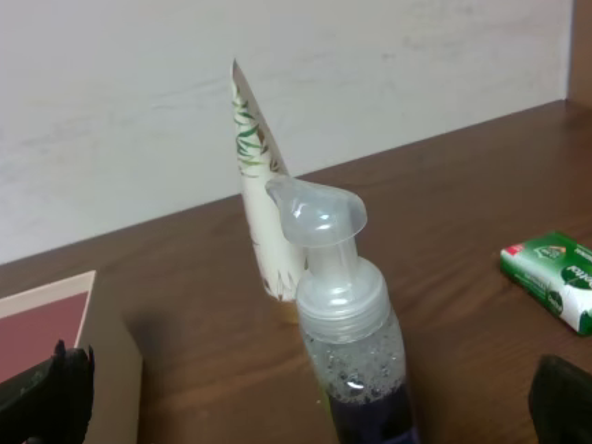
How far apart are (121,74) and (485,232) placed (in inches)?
17.57

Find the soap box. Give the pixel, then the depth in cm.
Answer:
(577, 282), 29.9 cm

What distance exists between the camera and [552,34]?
2.090ft

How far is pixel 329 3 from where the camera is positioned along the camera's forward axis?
55.1 cm

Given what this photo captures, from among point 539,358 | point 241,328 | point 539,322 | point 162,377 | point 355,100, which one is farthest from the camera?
point 355,100

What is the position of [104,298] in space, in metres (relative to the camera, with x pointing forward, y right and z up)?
(0.326, -0.139, -0.055)

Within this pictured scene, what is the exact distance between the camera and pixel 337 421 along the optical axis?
0.205 meters

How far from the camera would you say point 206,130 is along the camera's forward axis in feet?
1.924

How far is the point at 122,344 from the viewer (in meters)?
0.333

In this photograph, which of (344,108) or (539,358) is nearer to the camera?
(539,358)

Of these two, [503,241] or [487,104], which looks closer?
[503,241]

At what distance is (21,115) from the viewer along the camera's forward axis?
53.1cm

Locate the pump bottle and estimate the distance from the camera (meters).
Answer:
(348, 339), 0.180 meters

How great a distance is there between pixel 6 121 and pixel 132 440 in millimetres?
420

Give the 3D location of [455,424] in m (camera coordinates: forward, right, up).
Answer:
(0.260, 0.095, -0.121)

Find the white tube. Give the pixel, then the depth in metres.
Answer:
[261, 187], 0.313 metres

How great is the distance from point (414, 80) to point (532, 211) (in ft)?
0.901

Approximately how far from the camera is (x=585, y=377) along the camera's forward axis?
0.078 meters

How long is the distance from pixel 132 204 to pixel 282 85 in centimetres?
25.8

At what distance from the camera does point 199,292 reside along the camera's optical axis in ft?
1.449
